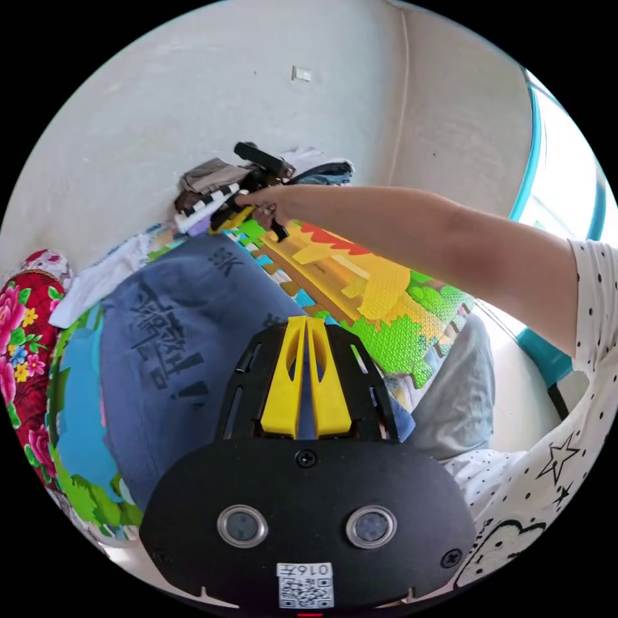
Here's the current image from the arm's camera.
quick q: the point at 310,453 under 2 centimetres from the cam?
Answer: no
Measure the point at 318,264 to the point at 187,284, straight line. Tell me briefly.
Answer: Going straight from the point at 318,264 to the point at 187,284 covers 26.7 centimetres.
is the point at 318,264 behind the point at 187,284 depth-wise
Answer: yes
